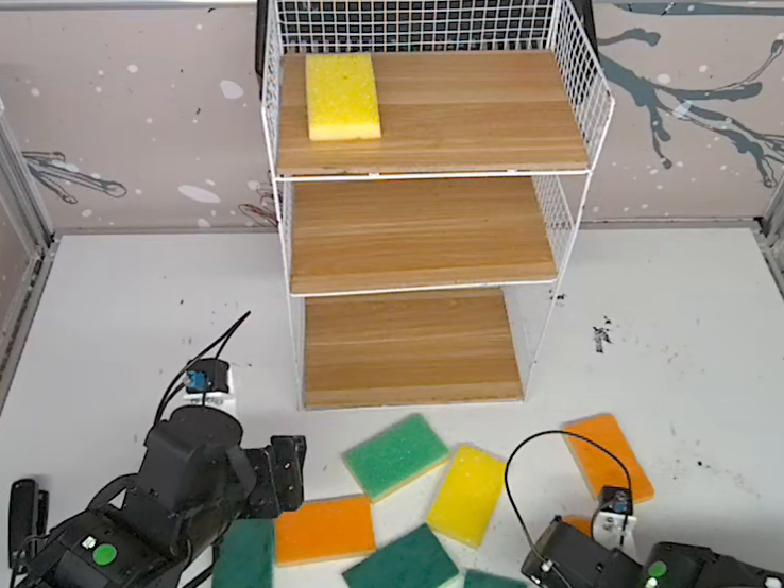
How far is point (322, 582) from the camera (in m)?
0.875
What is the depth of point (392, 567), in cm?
87.1
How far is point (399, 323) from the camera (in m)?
1.110
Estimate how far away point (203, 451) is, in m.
0.559
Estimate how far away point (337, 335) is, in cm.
108.5
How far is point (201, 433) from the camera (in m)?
0.573
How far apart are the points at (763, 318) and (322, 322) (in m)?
0.640
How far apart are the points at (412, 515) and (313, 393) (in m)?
0.207
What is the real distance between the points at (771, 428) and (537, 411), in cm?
30.2
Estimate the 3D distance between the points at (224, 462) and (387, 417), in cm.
46.1
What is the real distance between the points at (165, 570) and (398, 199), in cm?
52.6
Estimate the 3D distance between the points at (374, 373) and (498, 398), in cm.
16.9
